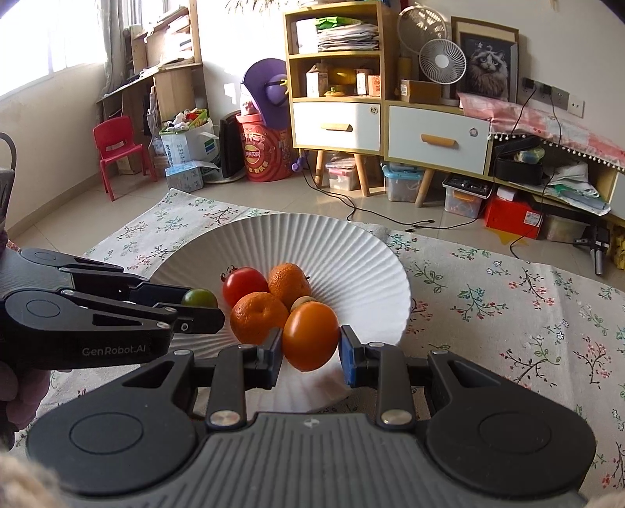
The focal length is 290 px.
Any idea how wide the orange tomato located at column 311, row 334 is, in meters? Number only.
0.027
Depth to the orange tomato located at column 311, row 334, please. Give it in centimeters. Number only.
13.2
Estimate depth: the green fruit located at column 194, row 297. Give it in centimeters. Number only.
19.2
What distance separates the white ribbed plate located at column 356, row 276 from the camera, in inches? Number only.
9.3
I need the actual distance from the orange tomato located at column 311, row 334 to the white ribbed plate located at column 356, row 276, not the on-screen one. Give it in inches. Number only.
4.5
